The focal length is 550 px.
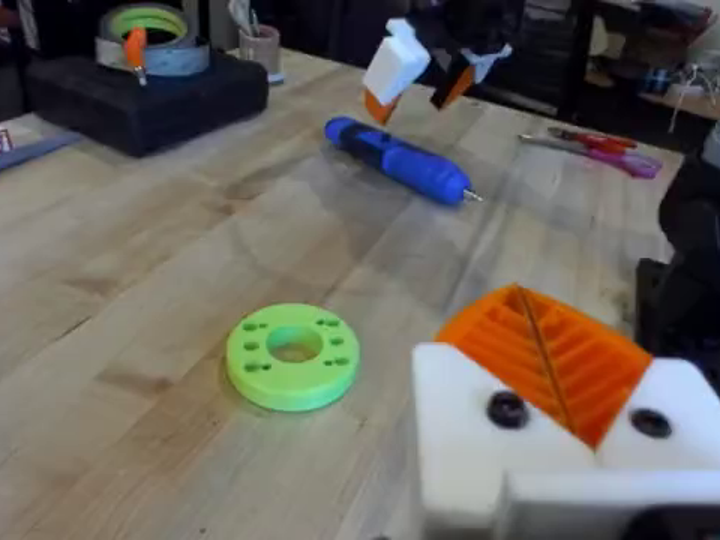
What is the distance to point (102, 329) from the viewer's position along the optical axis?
15.38 inches

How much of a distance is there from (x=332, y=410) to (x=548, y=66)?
60.49 inches

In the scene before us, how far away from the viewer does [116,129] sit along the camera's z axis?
0.585 m

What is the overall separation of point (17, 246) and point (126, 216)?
0.089 metres

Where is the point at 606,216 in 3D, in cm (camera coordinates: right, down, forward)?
(29.0, -6.2, 62.7)

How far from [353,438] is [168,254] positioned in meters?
0.237

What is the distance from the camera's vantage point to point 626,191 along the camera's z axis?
0.690 metres

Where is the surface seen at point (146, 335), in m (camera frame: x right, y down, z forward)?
(-0.149, 0.046, 0.390)

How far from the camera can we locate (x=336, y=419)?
0.347 m

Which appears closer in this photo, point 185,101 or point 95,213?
point 95,213

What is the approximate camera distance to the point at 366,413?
35.5 centimetres

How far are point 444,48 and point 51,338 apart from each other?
1.374 ft

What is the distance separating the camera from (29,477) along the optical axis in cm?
29.6

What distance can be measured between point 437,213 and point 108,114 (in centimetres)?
35.6

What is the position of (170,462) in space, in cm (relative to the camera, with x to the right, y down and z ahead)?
(-10.6, 10.8, 31.1)

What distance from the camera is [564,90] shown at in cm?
159.9

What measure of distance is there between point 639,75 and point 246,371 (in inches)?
72.40

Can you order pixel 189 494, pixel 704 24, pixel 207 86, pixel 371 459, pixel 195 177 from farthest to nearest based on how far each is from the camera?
pixel 704 24, pixel 207 86, pixel 195 177, pixel 371 459, pixel 189 494

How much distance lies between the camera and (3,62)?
3.009 meters

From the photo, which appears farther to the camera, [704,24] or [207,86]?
[704,24]

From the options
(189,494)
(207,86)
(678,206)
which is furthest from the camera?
(207,86)

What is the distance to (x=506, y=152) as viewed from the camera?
0.750 meters

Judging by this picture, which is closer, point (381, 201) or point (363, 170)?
point (381, 201)
